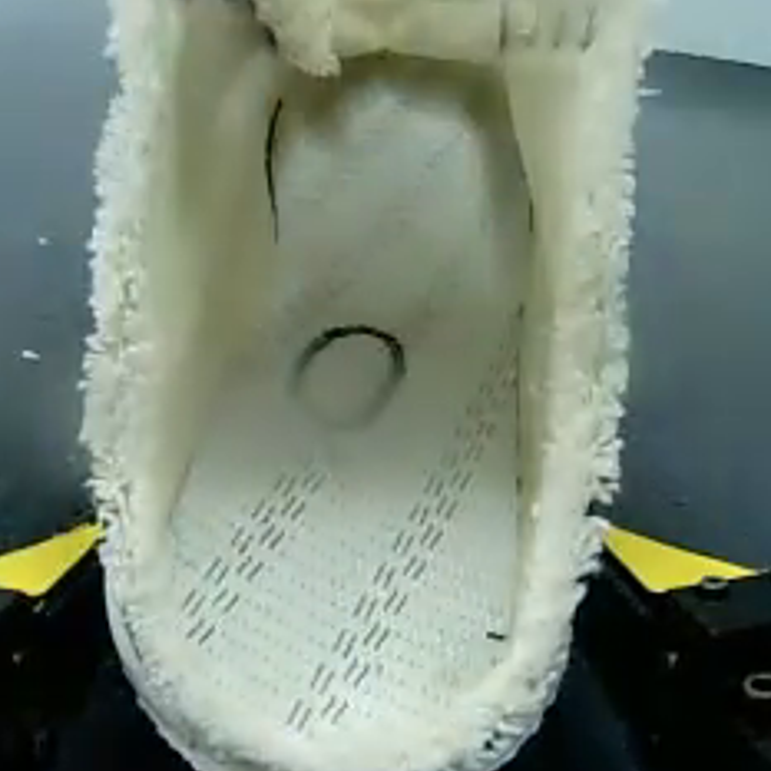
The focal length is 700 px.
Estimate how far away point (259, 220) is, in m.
0.17
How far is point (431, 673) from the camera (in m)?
0.10
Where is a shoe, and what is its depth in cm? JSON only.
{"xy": [352, 464], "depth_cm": 12.8}
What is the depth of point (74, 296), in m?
0.18
